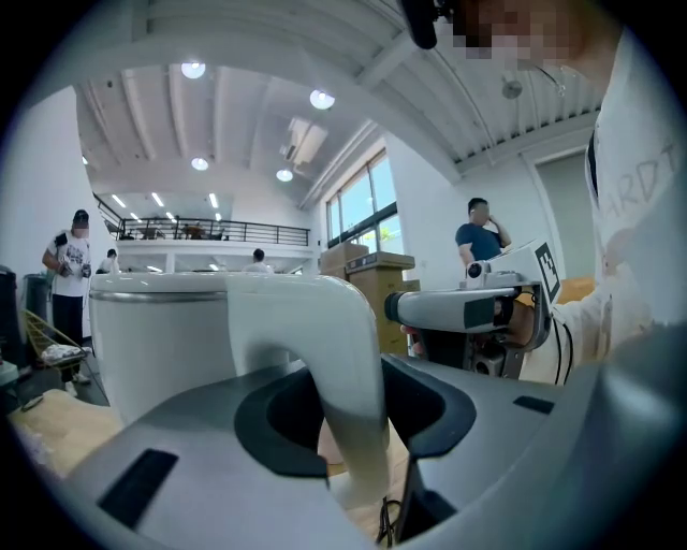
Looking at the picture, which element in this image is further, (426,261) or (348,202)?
(348,202)

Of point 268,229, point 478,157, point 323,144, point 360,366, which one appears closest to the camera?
point 360,366

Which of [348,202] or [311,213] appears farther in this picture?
[311,213]

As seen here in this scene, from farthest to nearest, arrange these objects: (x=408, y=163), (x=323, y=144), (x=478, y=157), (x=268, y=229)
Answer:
(x=268, y=229) > (x=323, y=144) > (x=408, y=163) > (x=478, y=157)

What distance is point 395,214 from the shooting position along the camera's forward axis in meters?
3.553

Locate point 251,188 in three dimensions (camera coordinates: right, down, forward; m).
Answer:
(-3.682, -3.330, 5.342)

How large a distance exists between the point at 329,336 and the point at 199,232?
7.108 metres

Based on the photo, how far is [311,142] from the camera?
4021 mm

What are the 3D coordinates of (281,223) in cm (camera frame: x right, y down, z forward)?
(-258.1, -200.1, 605.3)

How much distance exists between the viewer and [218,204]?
5332mm

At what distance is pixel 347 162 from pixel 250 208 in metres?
3.902

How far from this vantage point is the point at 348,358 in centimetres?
6.6

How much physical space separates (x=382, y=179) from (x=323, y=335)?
4.611 metres

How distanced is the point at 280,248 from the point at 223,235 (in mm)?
2197

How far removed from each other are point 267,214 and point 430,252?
585.3cm

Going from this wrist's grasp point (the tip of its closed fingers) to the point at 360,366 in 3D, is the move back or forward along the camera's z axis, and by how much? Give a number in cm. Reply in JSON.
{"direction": "back", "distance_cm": 4.5}

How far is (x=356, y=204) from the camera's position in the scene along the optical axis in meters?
4.741

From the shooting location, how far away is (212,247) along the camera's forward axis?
15.113ft

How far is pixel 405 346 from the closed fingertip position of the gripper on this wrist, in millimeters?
2061

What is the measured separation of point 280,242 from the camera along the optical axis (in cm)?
603.4

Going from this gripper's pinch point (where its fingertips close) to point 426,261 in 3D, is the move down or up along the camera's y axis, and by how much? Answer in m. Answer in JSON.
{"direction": "up", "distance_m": 0.269}

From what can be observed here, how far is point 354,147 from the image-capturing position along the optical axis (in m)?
3.866

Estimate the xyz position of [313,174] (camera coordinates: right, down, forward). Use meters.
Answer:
(-1.196, -3.668, 5.355)

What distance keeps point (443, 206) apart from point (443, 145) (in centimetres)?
95.2

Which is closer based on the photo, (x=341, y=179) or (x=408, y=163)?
(x=408, y=163)

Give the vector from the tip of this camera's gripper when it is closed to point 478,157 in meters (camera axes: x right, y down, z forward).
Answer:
(1.913, -1.759, 1.547)

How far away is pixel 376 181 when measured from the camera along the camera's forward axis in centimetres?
401.7
